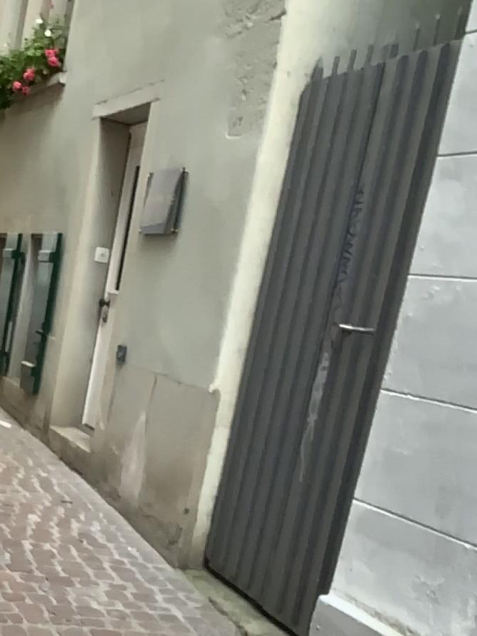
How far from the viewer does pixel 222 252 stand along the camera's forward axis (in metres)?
4.88

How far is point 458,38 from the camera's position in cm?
373

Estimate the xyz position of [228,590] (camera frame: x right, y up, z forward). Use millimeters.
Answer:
(-39, -1082, 4499)

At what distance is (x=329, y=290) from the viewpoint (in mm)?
4229

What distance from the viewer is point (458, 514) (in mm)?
3172

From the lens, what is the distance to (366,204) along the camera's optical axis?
4.13 m

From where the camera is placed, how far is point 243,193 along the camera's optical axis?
4.75m

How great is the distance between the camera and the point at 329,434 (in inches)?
157

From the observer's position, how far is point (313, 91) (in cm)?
463

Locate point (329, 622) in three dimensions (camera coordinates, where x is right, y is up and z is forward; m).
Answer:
(0.29, -0.94, 3.52)

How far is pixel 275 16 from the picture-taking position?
4.85m
